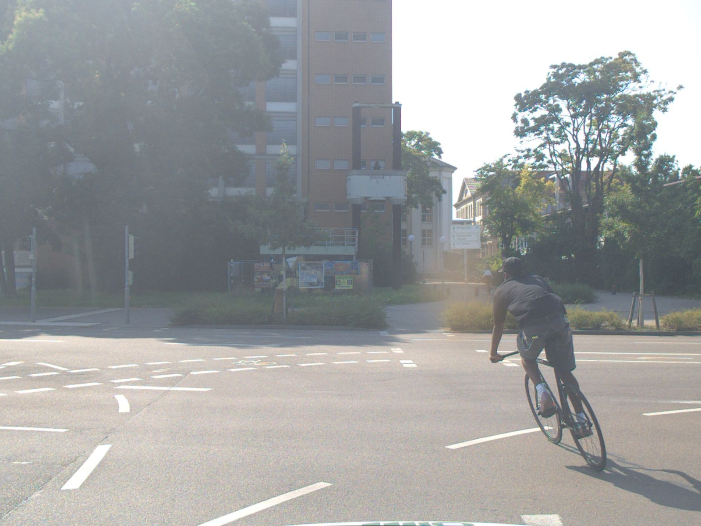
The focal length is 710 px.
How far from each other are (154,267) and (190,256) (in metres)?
5.12

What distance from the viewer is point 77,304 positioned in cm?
3461

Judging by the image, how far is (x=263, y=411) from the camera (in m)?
8.28

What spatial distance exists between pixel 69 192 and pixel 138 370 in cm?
2516

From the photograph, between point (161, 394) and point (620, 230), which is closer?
point (161, 394)

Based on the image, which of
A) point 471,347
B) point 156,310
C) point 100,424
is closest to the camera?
point 100,424

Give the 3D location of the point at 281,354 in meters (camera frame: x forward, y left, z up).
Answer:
(15.30, 1.48, -1.87)

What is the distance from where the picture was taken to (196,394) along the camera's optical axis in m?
9.77

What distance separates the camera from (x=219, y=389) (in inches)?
400

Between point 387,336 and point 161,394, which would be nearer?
point 161,394

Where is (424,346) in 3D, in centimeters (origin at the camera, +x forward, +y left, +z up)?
(1729, -181, -196)

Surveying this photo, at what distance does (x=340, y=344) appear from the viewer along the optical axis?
58.3 feet

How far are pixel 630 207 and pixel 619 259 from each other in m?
23.5

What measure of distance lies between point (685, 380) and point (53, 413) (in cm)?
896

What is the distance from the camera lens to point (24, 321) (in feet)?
91.9

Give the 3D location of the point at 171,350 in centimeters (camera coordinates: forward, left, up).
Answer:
(1641, 410, -191)

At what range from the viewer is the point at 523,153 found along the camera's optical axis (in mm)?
53639

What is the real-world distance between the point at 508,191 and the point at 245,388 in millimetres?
51681

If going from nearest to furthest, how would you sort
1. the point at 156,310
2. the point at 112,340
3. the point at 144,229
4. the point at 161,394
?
the point at 161,394, the point at 112,340, the point at 156,310, the point at 144,229

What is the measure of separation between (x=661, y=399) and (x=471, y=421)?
123 inches

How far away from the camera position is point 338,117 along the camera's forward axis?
63068 mm

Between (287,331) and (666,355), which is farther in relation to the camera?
(287,331)

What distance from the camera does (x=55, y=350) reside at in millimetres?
16438
